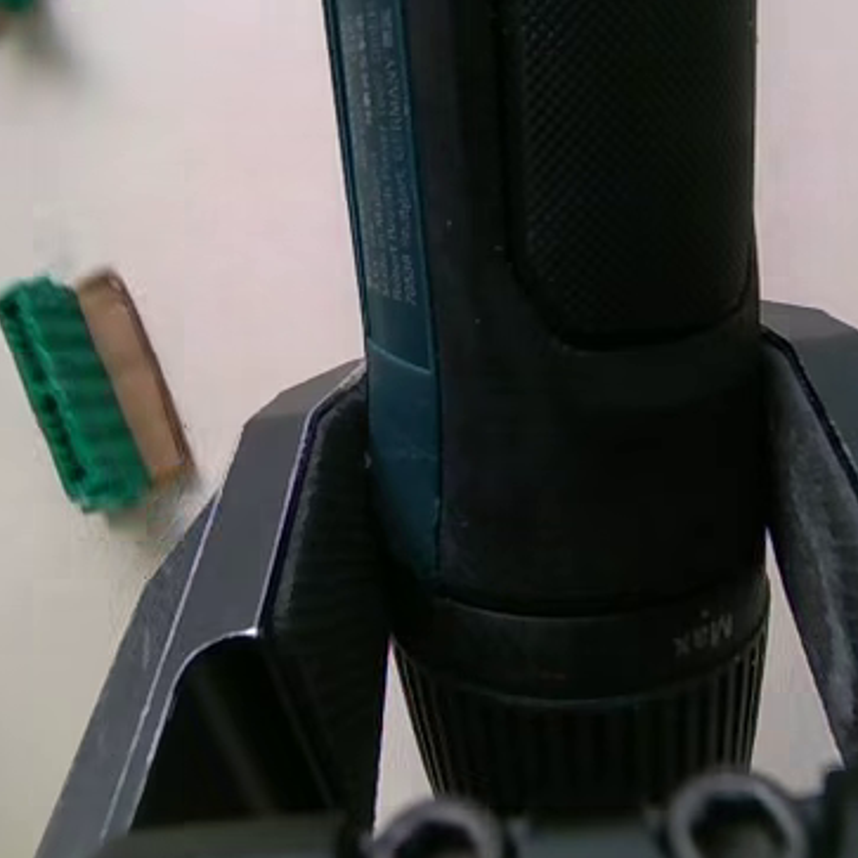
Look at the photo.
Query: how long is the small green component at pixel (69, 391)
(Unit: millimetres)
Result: It measures roughly 49 mm.
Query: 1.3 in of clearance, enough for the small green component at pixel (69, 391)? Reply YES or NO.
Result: YES.
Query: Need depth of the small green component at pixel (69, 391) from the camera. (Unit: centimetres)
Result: It's 18 cm away.
